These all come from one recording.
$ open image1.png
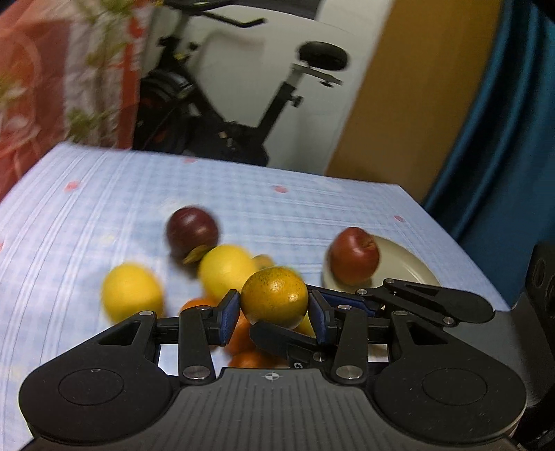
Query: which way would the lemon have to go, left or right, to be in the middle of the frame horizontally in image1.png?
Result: right
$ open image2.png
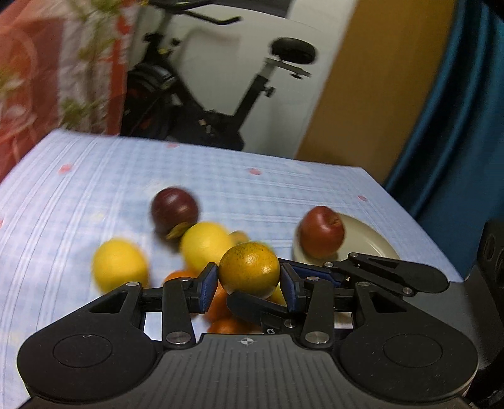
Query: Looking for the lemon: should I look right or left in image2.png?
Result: left
